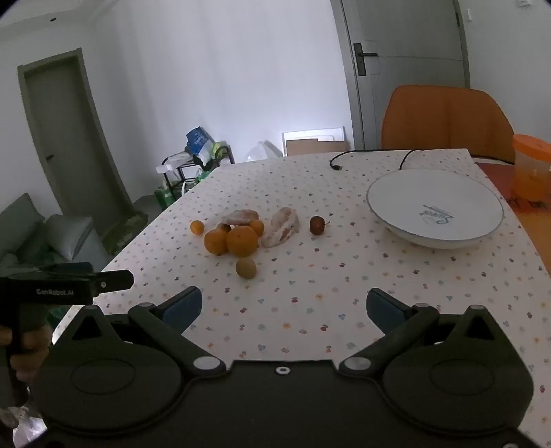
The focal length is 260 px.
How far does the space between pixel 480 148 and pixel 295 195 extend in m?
0.638

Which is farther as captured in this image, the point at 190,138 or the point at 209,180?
the point at 190,138

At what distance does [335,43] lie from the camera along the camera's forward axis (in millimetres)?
1345

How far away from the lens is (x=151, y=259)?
387 millimetres

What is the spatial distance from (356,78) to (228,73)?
37.10 inches

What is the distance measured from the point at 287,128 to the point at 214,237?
1.629 meters

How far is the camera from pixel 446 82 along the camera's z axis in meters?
1.234

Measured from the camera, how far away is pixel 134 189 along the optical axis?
8.215 feet

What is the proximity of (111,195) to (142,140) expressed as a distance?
0.691 meters

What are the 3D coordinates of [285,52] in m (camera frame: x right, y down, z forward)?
(0.009, -1.207, 1.468)

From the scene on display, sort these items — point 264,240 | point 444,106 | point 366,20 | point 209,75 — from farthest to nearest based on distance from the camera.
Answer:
point 209,75
point 366,20
point 444,106
point 264,240

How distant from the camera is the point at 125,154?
2310mm

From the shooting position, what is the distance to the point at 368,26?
3.909 ft

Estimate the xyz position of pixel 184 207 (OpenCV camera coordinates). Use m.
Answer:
(-0.220, -0.047, 0.533)

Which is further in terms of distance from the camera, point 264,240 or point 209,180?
point 209,180

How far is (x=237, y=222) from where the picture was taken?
1.226ft

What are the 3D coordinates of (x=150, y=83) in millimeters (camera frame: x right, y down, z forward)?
(-1215, -1317, 1822)

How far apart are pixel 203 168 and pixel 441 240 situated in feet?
6.673

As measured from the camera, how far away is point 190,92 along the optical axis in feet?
5.935

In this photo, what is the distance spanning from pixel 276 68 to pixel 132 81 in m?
1.444

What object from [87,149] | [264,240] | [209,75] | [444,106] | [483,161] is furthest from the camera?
[87,149]

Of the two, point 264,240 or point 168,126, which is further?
point 168,126

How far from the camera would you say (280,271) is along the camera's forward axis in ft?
1.017
